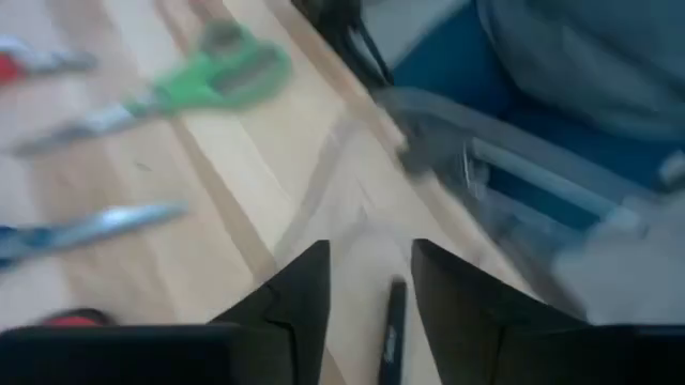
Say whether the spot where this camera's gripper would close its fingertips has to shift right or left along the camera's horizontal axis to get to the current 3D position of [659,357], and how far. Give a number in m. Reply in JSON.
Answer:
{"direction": "right", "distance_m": 0.023}

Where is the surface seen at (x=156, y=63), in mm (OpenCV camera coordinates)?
(-146, -103, 267)

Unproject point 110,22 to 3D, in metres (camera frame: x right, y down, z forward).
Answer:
(-0.191, -0.142, 0.280)

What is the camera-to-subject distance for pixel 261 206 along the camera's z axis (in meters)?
0.225

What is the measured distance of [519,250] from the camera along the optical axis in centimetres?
22.8

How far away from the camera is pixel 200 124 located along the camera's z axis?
24.7 cm

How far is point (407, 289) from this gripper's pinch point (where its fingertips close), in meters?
0.110

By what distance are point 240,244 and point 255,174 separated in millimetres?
49

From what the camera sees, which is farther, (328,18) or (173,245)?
(328,18)

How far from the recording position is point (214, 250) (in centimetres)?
21.0

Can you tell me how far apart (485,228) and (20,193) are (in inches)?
11.74

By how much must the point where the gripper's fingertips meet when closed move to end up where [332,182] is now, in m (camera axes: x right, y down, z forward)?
(-0.018, -0.028, 0.128)

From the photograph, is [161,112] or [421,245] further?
[161,112]

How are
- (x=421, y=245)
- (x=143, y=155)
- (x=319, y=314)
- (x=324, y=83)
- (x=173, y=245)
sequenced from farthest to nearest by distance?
(x=324, y=83) > (x=143, y=155) > (x=173, y=245) > (x=421, y=245) > (x=319, y=314)

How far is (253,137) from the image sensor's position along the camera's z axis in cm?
24.7

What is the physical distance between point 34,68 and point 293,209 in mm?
219

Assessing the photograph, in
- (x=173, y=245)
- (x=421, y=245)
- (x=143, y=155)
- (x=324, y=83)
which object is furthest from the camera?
(x=324, y=83)

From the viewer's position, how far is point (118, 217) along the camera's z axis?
8.19 inches

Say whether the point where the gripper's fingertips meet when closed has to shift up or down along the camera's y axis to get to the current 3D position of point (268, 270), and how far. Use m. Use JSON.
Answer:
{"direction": "down", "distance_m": 0.025}

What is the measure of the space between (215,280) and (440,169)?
0.163 metres

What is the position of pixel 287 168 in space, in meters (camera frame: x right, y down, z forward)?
(-0.039, -0.019, 0.239)

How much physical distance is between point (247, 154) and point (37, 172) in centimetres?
13.2

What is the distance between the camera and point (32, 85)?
9.75 inches

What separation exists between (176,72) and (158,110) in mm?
33

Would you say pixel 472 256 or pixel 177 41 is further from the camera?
pixel 177 41

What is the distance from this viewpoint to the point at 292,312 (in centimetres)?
6.2

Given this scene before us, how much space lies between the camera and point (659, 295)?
0.737ft
